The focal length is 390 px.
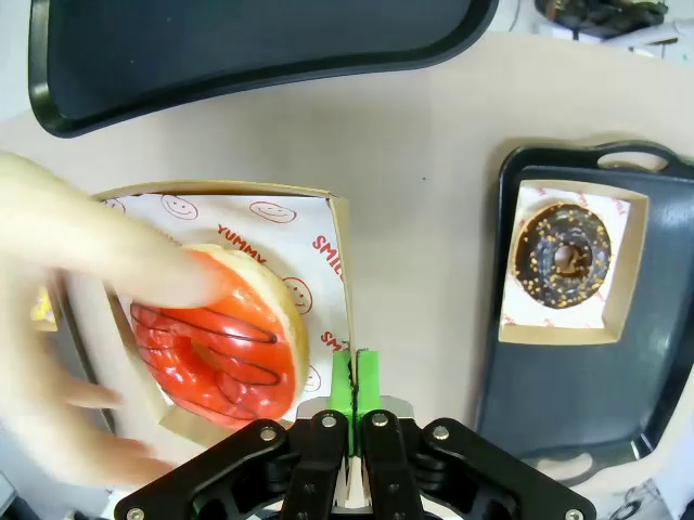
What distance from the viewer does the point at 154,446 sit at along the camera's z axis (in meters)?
0.488

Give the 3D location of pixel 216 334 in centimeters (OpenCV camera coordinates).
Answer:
(-5.3, 2.7, 15.2)

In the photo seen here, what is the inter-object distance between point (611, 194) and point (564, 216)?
0.056 metres

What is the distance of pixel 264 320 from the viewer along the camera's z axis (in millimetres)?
146

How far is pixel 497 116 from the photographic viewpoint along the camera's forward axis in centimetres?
30.6

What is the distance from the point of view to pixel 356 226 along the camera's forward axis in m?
0.352

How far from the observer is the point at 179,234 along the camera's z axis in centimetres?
15.9

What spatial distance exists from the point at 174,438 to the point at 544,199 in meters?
0.532

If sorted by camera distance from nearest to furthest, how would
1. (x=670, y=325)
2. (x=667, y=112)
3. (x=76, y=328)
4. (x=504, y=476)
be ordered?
(x=504, y=476), (x=667, y=112), (x=670, y=325), (x=76, y=328)

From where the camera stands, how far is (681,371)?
0.346 metres

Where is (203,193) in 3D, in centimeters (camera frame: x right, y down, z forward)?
(-5.8, -3.0, 14.9)

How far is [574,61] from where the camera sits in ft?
0.912

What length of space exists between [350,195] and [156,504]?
300 millimetres

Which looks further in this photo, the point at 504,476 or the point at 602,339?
the point at 602,339

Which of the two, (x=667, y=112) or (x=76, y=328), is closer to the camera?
(x=667, y=112)

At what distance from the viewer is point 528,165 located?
0.297 meters

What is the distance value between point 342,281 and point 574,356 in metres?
0.340

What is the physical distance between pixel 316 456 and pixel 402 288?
0.284 meters

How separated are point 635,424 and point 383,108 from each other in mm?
501

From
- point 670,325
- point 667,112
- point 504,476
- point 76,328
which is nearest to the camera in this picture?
point 504,476

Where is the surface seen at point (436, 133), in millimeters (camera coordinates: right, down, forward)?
(75, -115, 317)

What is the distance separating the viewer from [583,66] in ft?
0.913

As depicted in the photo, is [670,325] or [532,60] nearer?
[532,60]
